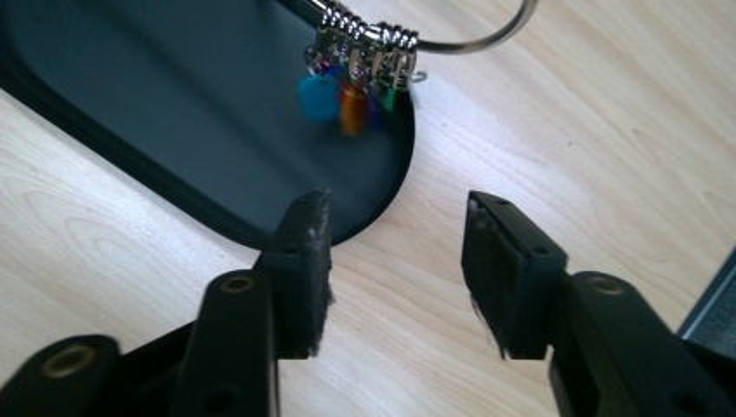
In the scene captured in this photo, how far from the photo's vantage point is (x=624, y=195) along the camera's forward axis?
0.281 m

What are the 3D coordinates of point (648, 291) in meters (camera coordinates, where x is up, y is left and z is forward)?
(-0.063, -0.214, 0.285)

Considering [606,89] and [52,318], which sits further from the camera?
[606,89]

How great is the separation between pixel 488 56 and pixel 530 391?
247 mm

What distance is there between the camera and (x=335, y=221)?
0.256 m

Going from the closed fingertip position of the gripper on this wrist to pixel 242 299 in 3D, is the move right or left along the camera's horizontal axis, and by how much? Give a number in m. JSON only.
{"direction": "left", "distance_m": 0.031}

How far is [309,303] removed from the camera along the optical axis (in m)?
0.078

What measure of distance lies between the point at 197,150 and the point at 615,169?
0.299m

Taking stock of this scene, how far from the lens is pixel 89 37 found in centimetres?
23.9

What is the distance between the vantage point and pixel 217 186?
9.82 inches

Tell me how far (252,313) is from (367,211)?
0.196m

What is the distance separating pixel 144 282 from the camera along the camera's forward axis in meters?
0.249

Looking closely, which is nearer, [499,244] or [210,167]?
[499,244]

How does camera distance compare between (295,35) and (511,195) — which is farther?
(511,195)

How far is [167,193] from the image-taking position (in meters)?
0.247

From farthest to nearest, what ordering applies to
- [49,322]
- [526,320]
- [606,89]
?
[606,89]
[49,322]
[526,320]

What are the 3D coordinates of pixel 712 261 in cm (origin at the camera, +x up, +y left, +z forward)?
(-4.1, -26.7, 29.0)

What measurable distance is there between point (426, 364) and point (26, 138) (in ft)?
0.997

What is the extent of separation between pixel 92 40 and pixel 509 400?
0.376 meters

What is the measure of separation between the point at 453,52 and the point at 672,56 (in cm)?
17.0

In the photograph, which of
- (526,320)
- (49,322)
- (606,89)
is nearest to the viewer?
(526,320)

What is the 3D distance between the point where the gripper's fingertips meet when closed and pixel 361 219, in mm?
146

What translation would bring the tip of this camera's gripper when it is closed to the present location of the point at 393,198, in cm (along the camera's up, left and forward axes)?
(1.3, -0.8, 13.7)

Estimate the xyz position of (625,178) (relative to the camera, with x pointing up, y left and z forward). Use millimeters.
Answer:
(22, -194, 281)

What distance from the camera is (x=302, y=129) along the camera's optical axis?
253 mm

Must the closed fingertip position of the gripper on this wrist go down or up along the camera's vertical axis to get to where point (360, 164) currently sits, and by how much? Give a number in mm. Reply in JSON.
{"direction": "up", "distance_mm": 36}

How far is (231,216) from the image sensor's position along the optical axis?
25.0 cm
